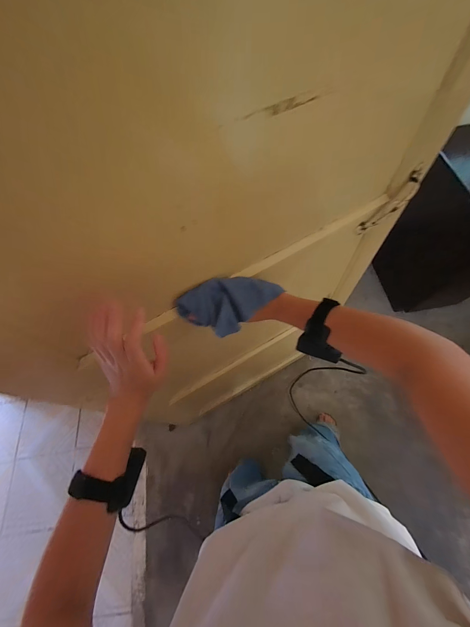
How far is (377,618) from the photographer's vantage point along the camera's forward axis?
15.5 cm

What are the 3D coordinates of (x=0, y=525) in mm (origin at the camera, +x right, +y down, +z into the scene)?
(-1122, 1016, 1219)

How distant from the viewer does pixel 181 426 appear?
4.304ft

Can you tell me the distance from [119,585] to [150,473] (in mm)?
407

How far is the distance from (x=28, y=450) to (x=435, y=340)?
1790 millimetres

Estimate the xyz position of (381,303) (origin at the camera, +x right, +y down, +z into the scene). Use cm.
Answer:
(92.7, -6.3, 161.1)

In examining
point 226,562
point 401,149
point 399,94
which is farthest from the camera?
point 401,149

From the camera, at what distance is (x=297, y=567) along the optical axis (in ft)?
0.78

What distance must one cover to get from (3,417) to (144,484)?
0.85m

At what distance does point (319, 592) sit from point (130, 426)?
0.25 metres

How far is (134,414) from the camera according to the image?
0.33 m

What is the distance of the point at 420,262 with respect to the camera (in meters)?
1.26

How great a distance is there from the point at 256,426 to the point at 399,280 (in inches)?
44.21

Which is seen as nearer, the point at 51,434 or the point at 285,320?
the point at 285,320

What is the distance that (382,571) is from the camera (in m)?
0.18

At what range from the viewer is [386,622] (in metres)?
0.15

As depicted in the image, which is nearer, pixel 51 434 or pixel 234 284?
pixel 234 284

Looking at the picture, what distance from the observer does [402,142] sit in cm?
40.8

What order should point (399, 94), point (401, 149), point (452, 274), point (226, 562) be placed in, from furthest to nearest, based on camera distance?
point (452, 274)
point (401, 149)
point (399, 94)
point (226, 562)

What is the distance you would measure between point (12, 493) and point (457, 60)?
6.771 ft

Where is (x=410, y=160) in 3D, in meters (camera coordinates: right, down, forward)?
(0.302, -0.263, 0.438)

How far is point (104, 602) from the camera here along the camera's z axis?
1.01m

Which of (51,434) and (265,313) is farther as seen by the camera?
(51,434)
